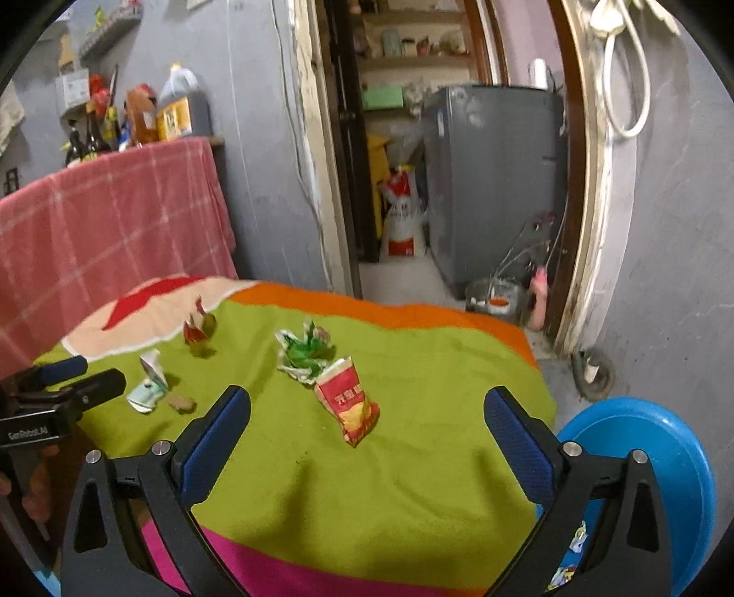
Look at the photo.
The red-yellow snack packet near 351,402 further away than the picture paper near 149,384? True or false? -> false
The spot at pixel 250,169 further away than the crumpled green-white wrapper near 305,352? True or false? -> true
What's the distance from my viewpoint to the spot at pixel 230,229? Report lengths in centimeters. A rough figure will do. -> 60 centimeters
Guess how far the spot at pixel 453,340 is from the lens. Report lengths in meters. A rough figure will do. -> 0.24 meters
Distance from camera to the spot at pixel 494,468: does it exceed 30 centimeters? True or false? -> false
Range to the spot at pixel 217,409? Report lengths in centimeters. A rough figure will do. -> 9 centimeters
